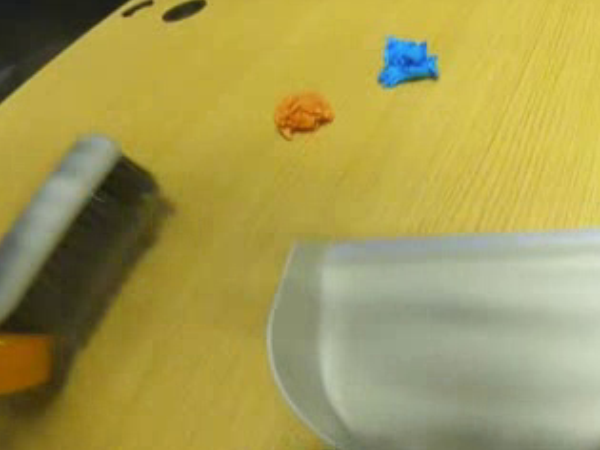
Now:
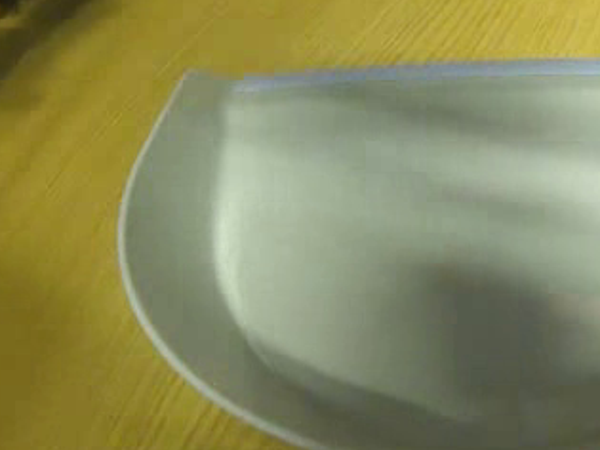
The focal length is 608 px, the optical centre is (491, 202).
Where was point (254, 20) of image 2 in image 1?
[327, 179]
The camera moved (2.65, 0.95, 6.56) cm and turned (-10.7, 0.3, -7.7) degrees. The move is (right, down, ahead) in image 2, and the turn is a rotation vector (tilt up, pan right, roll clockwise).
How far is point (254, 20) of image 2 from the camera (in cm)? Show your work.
Same point in image 1: (327, 179)
Lens distortion: too large to triangulate
Depth by eye ≈ 27.2 cm
